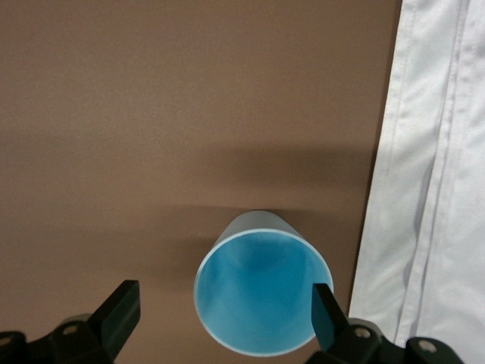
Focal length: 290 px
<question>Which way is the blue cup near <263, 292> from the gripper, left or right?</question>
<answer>That's right.</answer>
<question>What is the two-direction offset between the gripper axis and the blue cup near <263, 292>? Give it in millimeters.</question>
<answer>Shift 24 millimeters right and 24 millimeters down.</answer>
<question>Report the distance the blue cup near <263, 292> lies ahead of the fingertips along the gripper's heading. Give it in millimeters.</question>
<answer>56 millimeters in the pointing direction.</answer>
